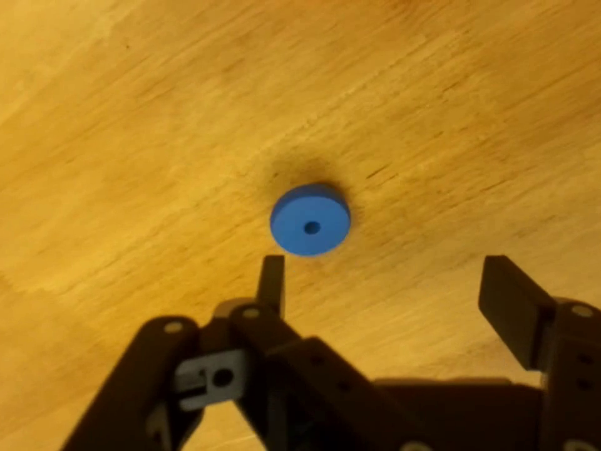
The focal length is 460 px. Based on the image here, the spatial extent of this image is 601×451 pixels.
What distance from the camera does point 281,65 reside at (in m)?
0.200

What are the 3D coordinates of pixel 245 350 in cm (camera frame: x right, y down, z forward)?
(-1.3, 3.0, 11.1)

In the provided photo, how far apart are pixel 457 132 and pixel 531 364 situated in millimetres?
108

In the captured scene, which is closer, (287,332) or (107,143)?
(287,332)

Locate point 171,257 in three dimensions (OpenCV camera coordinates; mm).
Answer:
(-70, 17, 251)

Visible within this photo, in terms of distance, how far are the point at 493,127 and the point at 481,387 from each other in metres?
0.139

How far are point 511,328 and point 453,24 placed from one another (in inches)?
4.74

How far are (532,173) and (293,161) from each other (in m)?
0.109

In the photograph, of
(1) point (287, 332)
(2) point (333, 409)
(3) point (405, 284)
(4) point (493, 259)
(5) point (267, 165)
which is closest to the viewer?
(2) point (333, 409)

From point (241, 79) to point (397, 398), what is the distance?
0.158 metres

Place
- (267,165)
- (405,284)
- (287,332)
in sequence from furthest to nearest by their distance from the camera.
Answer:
(405,284)
(267,165)
(287,332)

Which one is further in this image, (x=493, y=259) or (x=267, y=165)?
(x=267, y=165)

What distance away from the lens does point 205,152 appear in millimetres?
222

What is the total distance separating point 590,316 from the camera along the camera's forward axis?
11.7cm

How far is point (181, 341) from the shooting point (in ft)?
0.348

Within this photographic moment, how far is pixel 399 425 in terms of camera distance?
7.2 cm

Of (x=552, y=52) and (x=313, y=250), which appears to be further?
(x=313, y=250)

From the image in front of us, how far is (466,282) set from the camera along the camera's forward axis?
0.236 meters

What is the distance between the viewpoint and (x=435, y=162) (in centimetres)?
21.0

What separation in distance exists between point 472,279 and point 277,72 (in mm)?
141

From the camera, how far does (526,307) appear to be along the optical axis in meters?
0.131

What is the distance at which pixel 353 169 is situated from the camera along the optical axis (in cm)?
21.6

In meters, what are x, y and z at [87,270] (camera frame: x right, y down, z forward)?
(-0.121, 0.026, 0.263)
